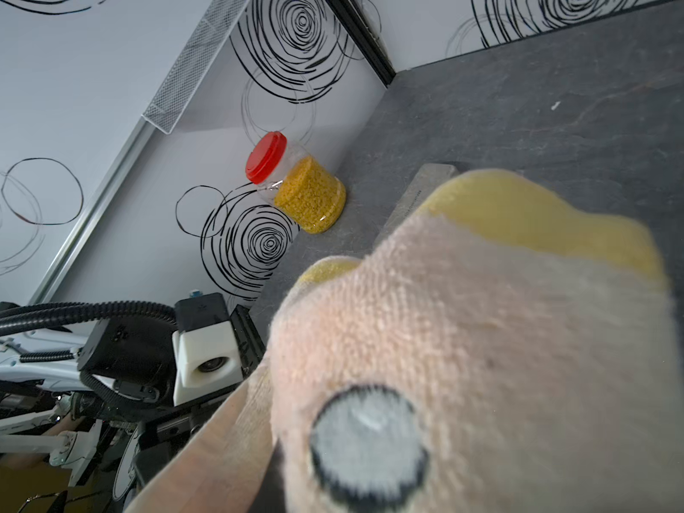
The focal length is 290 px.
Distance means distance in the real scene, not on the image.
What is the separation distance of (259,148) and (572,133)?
50.0cm

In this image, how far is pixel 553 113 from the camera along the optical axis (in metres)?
0.407

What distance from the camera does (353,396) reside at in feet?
0.189

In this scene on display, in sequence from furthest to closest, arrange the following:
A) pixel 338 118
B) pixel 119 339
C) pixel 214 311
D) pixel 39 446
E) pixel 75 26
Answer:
pixel 39 446 → pixel 338 118 → pixel 75 26 → pixel 119 339 → pixel 214 311

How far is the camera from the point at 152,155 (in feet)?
1.915

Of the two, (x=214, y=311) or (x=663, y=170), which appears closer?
(x=214, y=311)

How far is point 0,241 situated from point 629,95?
996mm

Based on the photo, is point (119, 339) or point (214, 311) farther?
point (119, 339)

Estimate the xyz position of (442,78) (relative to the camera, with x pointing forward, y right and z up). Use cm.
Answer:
(61.3, 20.8, 34.7)

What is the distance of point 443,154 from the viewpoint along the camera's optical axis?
0.513 meters

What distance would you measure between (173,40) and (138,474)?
2.229ft

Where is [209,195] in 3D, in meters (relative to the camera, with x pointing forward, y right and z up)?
(0.667, -0.319, 0.136)

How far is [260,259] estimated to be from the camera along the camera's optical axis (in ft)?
2.563

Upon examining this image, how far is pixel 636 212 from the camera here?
30.0 centimetres

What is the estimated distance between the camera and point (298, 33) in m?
0.668

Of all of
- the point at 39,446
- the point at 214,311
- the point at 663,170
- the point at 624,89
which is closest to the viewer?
the point at 214,311

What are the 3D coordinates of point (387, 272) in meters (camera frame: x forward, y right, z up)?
(0.064, 0.010, -0.003)

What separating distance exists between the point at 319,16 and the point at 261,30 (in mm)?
151

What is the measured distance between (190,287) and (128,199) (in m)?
0.235

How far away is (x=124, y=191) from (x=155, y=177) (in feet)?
0.218

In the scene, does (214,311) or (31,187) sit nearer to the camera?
(214,311)

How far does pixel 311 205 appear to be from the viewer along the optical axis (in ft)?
1.974

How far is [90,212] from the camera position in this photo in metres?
0.542
